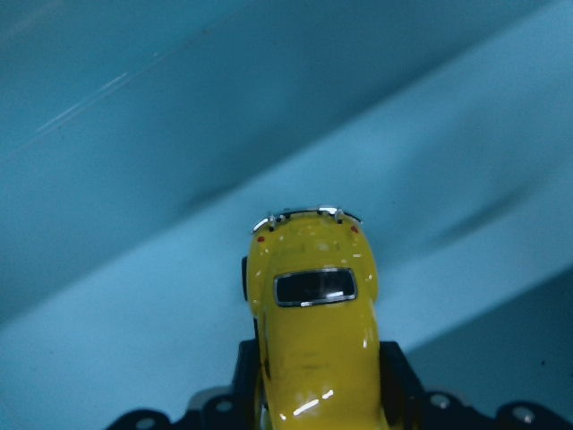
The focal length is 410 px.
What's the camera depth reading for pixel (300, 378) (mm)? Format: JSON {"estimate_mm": 132}
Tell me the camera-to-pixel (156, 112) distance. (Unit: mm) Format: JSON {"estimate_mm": 174}
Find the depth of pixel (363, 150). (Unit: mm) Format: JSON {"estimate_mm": 171}
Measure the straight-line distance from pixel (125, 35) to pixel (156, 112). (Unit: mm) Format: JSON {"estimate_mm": 35}
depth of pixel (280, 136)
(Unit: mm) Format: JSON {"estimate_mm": 172}
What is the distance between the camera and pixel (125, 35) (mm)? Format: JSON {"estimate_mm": 174}
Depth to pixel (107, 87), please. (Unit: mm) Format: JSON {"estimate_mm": 176}
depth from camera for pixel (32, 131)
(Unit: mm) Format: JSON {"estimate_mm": 181}
